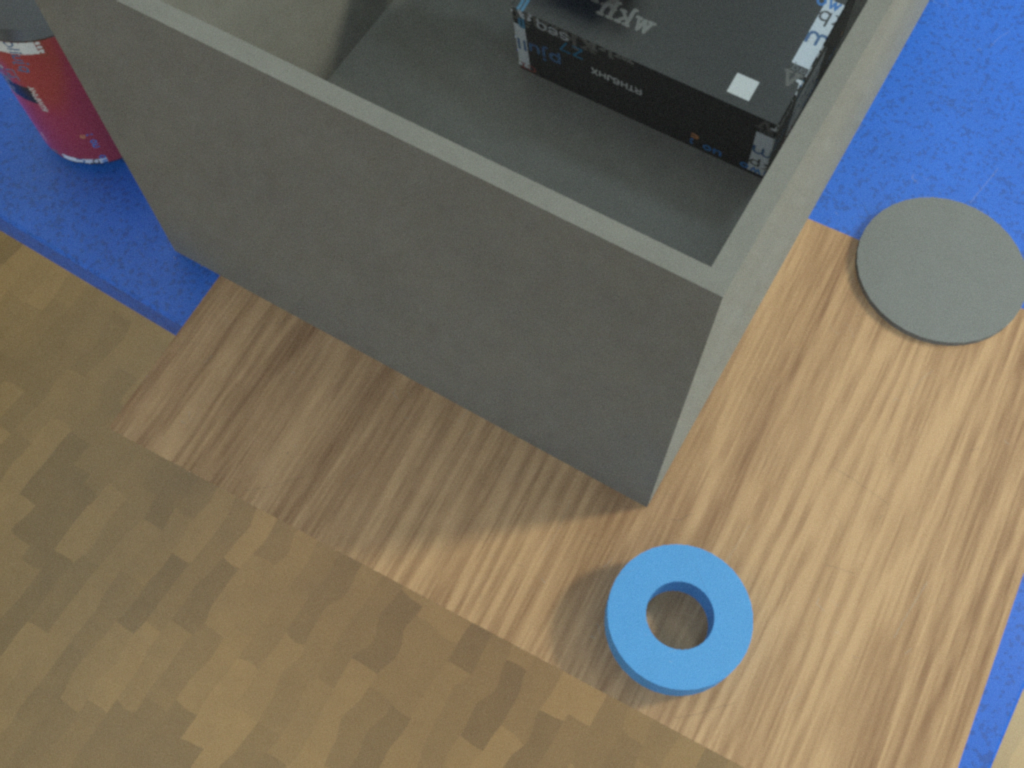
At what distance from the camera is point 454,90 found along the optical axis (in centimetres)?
64.6

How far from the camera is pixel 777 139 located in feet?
1.917

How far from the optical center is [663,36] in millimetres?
579

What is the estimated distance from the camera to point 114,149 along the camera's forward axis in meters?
0.617

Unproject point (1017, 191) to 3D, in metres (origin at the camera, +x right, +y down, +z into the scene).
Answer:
(0.292, -0.111, 0.618)

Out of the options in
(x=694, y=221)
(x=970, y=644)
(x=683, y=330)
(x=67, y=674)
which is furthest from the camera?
(x=67, y=674)

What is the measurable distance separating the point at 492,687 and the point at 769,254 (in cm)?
106.3

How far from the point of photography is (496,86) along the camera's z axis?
647mm

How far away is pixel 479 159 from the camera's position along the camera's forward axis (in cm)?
36.2

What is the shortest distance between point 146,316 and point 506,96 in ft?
0.815

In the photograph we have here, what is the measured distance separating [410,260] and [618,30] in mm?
222

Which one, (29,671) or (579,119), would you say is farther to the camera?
(29,671)

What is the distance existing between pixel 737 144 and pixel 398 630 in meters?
0.996

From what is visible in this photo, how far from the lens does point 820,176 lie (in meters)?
0.517

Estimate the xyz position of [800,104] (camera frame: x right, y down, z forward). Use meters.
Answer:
(0.163, -0.158, 0.605)

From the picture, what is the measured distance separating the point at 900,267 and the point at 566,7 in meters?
0.234

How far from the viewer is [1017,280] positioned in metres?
0.589

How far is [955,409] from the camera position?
56.2 centimetres

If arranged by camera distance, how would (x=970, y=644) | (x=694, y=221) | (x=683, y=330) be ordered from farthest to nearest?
1. (x=694, y=221)
2. (x=970, y=644)
3. (x=683, y=330)

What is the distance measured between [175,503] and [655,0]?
1.141 meters

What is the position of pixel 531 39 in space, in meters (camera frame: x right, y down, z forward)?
(0.011, -0.198, 0.614)

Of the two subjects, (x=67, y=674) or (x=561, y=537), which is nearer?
(x=561, y=537)

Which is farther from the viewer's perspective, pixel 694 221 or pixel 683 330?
pixel 694 221
